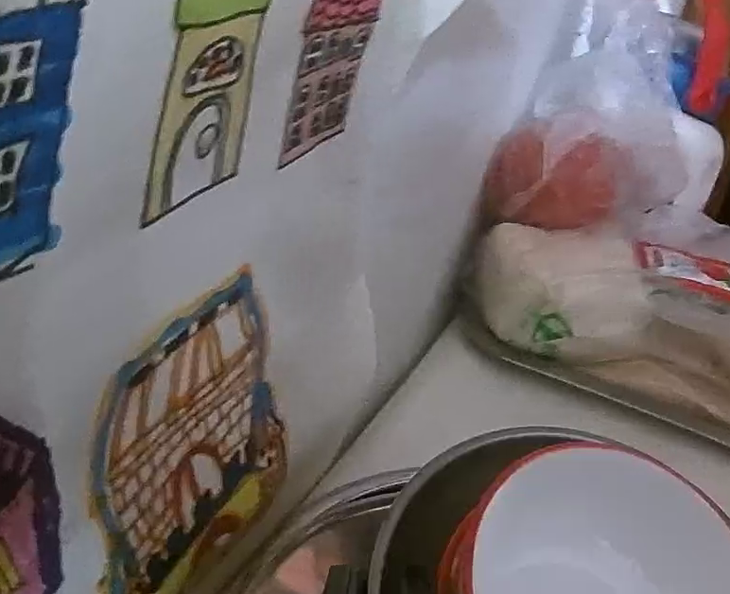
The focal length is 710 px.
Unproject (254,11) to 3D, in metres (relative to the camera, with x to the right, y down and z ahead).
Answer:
(-0.023, -0.060, 0.138)

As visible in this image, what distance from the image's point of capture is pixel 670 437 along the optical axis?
13.85 inches

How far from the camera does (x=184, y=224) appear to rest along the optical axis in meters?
0.148

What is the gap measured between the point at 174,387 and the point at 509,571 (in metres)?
0.092

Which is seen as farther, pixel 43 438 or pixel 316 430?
pixel 316 430

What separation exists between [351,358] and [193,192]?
4.78 inches

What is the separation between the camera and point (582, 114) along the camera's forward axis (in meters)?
0.378

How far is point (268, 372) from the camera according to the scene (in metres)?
0.207

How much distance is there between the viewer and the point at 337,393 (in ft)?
0.817

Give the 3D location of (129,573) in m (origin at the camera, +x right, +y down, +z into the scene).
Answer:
(-0.059, 0.067, 0.159)

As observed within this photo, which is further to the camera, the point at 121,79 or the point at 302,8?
the point at 302,8

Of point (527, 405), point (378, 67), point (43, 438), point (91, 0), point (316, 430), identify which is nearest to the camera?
point (91, 0)

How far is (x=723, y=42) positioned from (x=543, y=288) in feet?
0.678

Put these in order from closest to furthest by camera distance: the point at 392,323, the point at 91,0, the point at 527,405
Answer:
the point at 91,0 → the point at 392,323 → the point at 527,405

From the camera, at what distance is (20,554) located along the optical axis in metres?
0.122

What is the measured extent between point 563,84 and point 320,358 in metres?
0.253

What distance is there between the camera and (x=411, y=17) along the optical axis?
0.662ft

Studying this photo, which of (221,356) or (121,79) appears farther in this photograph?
(221,356)

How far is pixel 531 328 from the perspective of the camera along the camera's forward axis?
35.3 cm

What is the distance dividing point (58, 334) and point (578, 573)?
0.444 ft

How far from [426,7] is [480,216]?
0.203 meters

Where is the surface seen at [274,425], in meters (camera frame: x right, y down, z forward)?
(-0.028, 0.039, 0.214)

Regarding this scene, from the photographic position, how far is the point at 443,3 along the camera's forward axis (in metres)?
0.202
